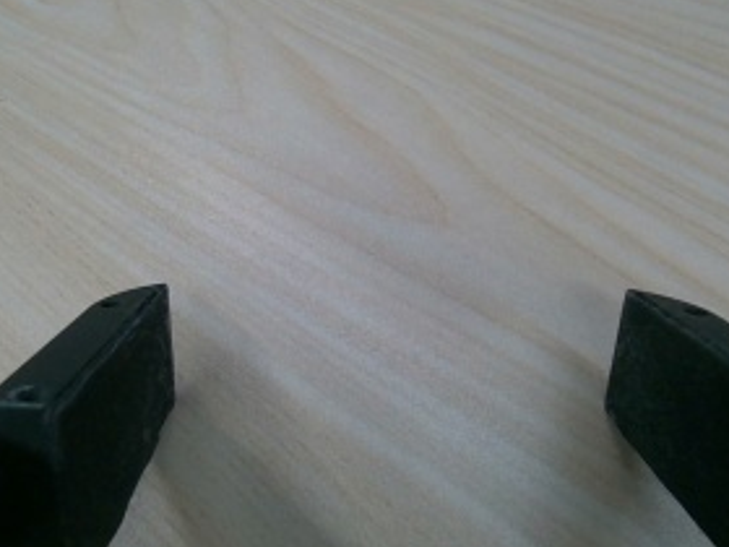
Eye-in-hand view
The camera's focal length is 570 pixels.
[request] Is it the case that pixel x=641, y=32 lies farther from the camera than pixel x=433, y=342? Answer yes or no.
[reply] Yes
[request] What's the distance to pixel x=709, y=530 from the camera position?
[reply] Maybe 7.2 cm.
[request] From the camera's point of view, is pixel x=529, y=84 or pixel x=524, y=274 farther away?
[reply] Pixel x=529, y=84 is further.
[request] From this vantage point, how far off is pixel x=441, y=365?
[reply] I'd say 10.8 cm.
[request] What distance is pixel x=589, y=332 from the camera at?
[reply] The depth is 11.3 cm.
